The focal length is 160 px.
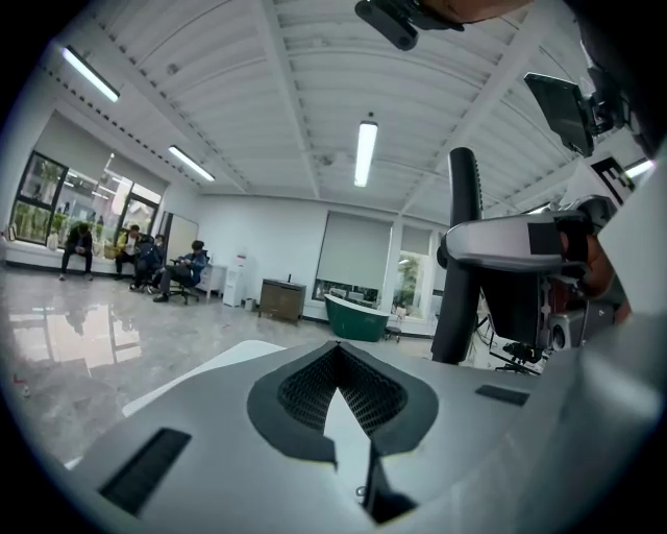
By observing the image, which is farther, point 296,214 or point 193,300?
point 296,214

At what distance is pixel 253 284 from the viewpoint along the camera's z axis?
3260mm

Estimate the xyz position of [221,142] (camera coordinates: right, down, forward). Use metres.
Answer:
(-1.872, -2.031, 1.842)

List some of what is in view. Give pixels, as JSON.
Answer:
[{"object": "hall", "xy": [136, 262]}]

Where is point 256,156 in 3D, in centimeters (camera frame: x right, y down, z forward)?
(-137.7, -191.1, 226.8)

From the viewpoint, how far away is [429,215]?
3.149m

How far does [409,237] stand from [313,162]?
8.441 feet

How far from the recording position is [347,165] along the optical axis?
221.3 centimetres

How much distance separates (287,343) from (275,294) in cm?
101.5

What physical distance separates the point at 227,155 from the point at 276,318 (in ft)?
10.572

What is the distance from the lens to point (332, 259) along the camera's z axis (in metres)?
3.405

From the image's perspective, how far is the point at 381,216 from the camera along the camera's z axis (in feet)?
11.208

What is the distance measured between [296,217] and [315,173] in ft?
3.774

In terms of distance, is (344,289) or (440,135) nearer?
(440,135)

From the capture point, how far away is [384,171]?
7.513ft

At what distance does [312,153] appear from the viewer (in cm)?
192.8

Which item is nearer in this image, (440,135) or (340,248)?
(440,135)

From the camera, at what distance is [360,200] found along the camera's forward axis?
3213 millimetres
